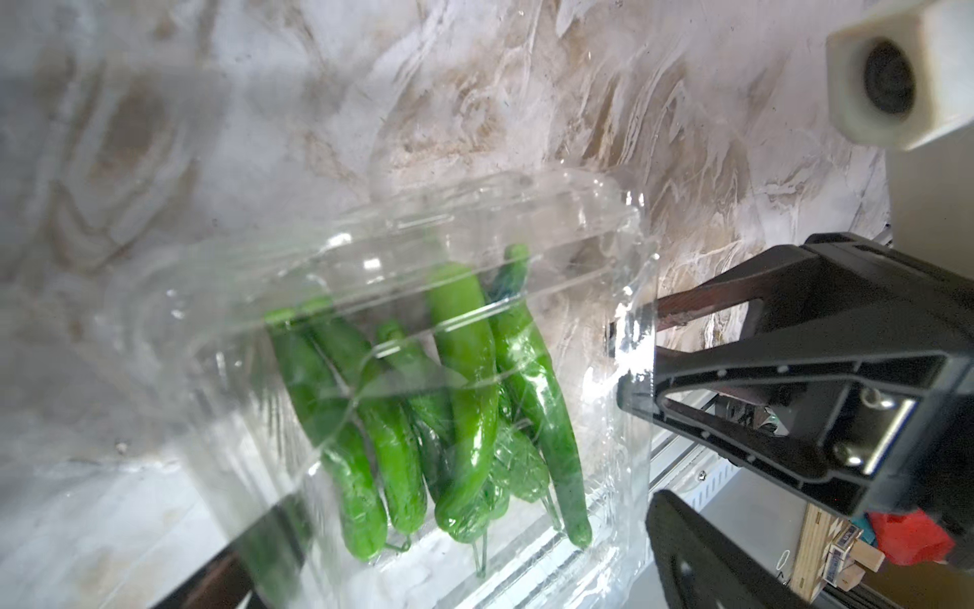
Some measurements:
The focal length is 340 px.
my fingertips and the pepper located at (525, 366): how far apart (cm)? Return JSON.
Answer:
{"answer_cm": 4.7}
